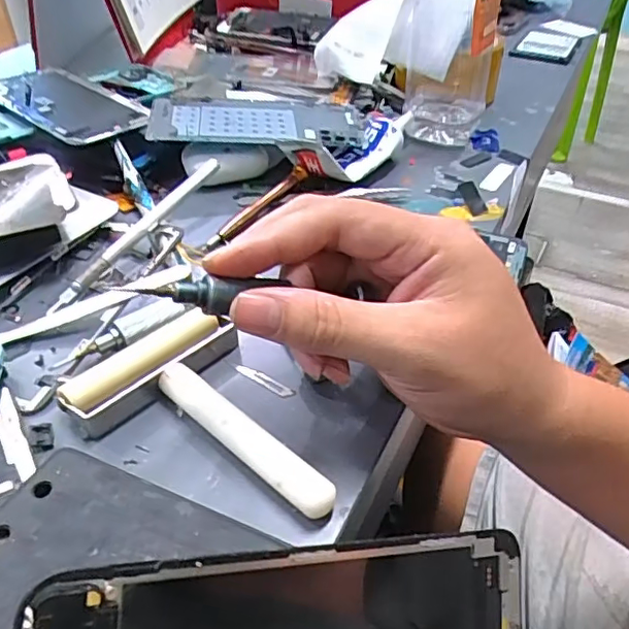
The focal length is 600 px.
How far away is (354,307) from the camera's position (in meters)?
0.22

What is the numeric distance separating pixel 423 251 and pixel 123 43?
0.42 metres

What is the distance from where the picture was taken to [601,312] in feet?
4.78

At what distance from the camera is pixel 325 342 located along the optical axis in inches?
8.66

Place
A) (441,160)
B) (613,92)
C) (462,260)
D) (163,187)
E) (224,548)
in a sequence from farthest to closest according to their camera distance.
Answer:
(613,92)
(441,160)
(163,187)
(462,260)
(224,548)

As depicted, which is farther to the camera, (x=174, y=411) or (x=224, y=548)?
(x=174, y=411)

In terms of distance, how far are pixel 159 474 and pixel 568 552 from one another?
33.4 cm

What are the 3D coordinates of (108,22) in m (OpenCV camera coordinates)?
(-0.178, -0.253, 0.528)

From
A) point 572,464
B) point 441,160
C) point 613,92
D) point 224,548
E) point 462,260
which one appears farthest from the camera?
point 613,92

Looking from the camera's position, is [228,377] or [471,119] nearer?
[228,377]

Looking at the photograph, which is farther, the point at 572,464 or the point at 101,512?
the point at 572,464

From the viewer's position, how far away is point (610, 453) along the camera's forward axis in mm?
263

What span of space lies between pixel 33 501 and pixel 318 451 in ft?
0.36

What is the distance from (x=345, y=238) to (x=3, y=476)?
0.541 feet

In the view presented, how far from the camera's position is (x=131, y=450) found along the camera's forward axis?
0.26 metres

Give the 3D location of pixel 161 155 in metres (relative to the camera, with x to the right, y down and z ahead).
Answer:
(-0.107, -0.112, 0.425)

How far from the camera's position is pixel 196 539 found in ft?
0.68

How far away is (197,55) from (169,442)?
442mm

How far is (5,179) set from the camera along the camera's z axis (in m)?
0.35

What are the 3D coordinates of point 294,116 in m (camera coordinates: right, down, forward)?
(-0.015, -0.149, 0.454)

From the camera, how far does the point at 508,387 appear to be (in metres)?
0.23

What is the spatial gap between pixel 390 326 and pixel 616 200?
1973 mm

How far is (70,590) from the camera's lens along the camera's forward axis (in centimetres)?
12.2
